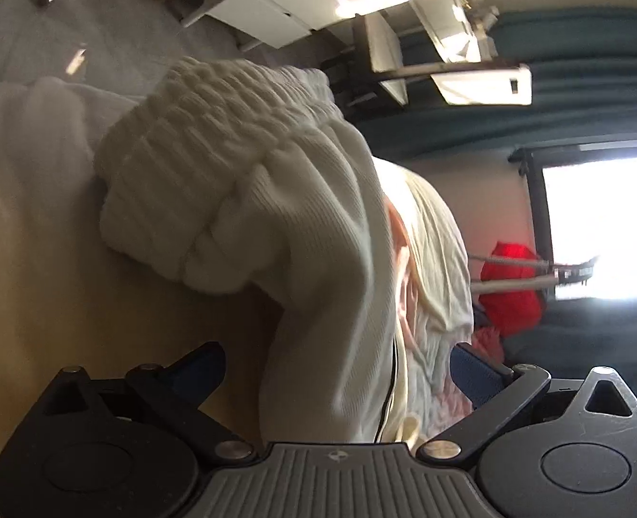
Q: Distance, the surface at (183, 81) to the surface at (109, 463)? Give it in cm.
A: approximately 13.6 cm
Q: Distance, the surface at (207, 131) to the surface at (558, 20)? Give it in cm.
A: approximately 208.2 cm
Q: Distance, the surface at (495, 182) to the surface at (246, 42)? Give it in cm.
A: approximately 135.9 cm
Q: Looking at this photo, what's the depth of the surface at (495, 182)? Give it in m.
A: approximately 1.652 m
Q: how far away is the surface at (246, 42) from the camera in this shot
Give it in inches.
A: approximately 43.7 in
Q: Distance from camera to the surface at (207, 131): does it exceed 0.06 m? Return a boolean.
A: true
